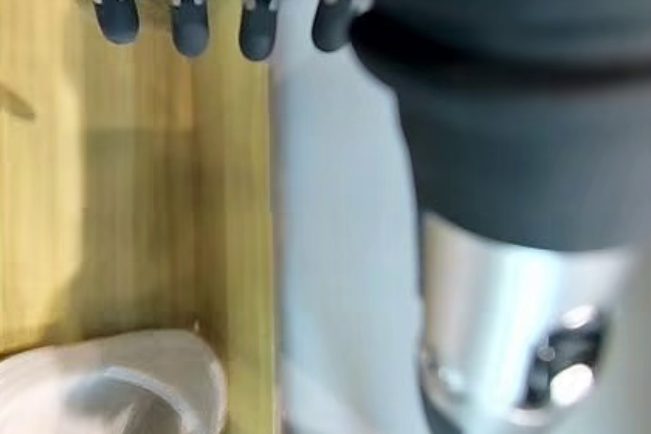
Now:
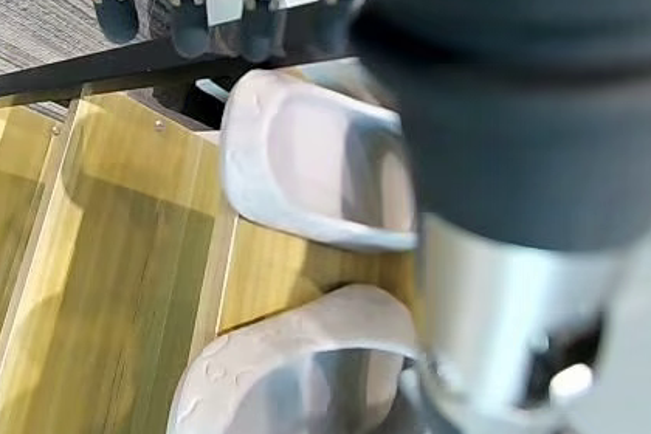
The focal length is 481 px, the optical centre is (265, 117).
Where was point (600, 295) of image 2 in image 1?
on the gripper
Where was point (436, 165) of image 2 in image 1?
on the gripper
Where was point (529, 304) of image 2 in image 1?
on the gripper
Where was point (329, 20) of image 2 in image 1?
on the gripper
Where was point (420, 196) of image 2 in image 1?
on the gripper
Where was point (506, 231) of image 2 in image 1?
on the gripper
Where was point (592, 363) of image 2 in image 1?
on the gripper
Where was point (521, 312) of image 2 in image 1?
on the gripper
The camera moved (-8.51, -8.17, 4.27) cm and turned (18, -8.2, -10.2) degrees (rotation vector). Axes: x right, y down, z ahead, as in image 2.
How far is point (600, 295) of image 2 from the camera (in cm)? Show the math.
Same point in image 1: it moves with the camera, so can't triangulate
Depth: about 7.6 cm
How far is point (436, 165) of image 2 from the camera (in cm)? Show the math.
Same point in image 1: it moves with the camera, so can't triangulate
Depth: about 6.7 cm
